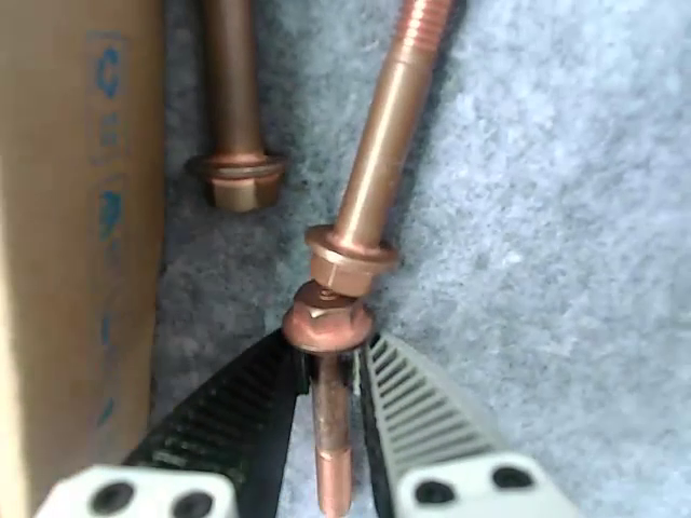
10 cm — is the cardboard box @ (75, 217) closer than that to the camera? yes
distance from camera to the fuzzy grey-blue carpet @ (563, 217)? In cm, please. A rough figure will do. It's about 11 cm away.
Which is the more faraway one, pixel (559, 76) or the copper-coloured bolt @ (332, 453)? The copper-coloured bolt @ (332, 453) is further away.
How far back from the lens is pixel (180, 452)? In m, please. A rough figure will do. I'd say 0.08 m.
